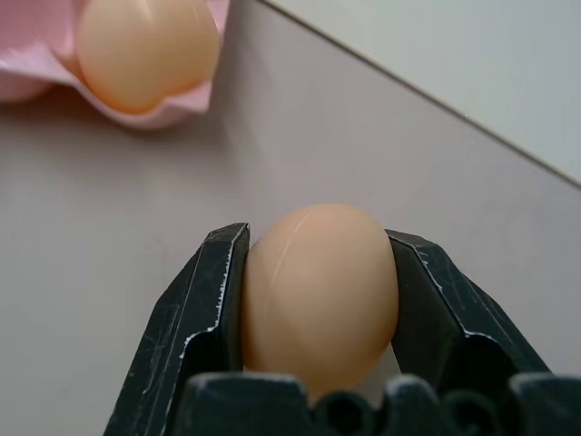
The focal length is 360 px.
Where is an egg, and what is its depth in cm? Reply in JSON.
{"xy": [143, 50], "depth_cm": 9.8}
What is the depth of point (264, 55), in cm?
15.0
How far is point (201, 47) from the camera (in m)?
0.108
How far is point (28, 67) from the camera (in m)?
0.100
